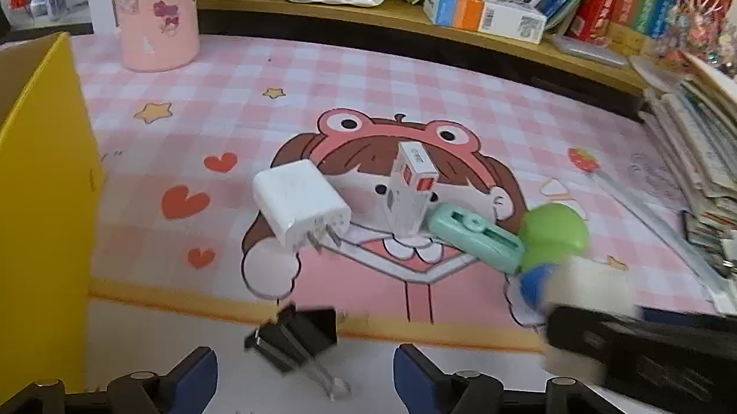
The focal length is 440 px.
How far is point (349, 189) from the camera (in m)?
0.31
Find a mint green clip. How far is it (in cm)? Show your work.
Position in the image: (477, 238)
Edge pixels: (467, 253), (484, 219)
Span in pixels = √((484 − 467)² + (253 − 219)²) = 38 px
True span ≈ 2.5 cm
Depth = focal length × true span ÷ span in pixels = 440 × 2.5 ÷ 38 = 28.9 cm
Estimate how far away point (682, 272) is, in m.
0.28
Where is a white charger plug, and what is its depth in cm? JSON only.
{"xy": [302, 202], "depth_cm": 26.1}
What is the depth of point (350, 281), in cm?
25.7
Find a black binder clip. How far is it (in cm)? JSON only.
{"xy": [293, 339], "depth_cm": 19.6}
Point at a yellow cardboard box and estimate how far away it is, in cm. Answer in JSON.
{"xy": [12, 219], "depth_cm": 14.7}
